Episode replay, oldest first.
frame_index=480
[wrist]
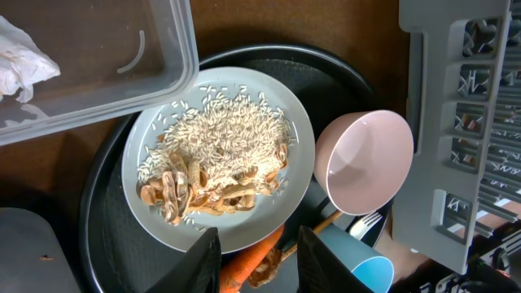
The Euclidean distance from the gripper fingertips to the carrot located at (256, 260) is 21.8 centimetres.
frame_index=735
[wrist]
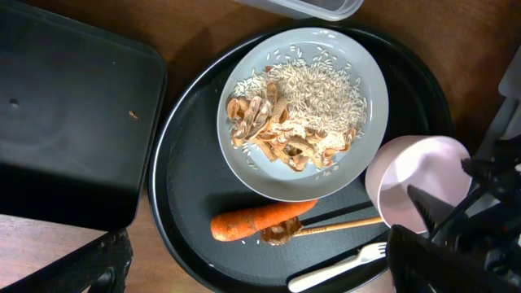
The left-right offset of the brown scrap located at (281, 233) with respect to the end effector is 2.5 centimetres right.
